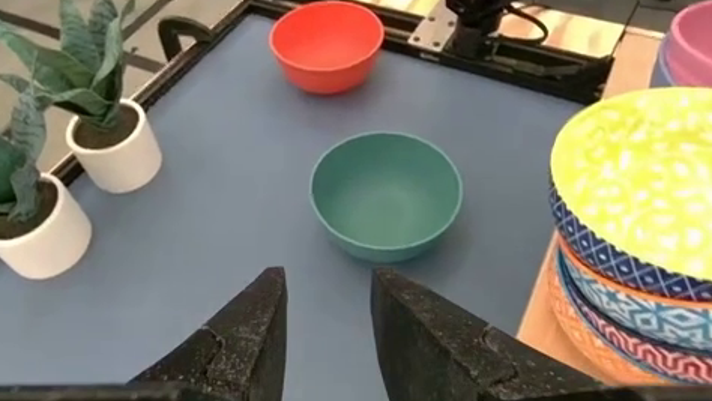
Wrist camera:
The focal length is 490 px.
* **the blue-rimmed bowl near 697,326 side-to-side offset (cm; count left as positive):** -16.3
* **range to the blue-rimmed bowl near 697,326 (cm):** 20.1
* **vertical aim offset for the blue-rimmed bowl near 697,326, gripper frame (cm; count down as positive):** 6.2
